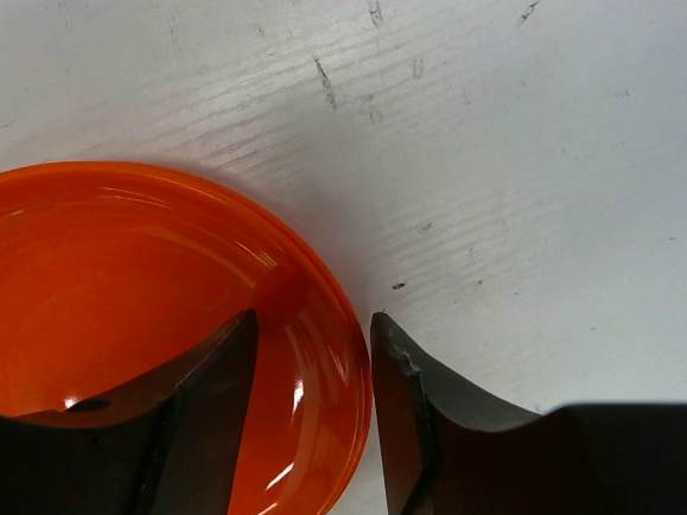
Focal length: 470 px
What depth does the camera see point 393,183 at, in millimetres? 150 mm.
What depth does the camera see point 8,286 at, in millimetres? 143 mm.
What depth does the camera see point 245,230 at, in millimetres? 143 mm.
